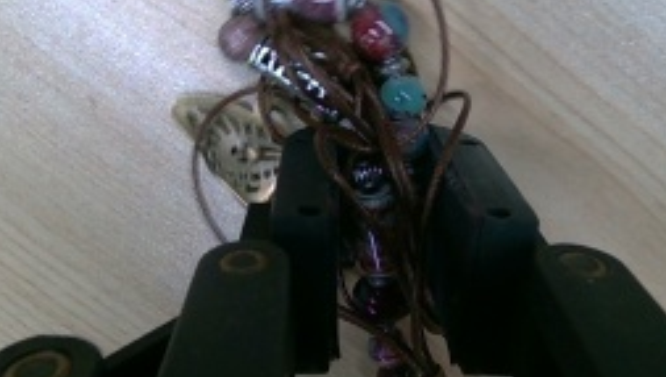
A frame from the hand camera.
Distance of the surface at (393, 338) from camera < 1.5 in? No
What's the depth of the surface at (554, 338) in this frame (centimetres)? 6.6
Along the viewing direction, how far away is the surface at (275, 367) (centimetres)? 5.7
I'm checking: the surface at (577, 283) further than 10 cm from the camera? No
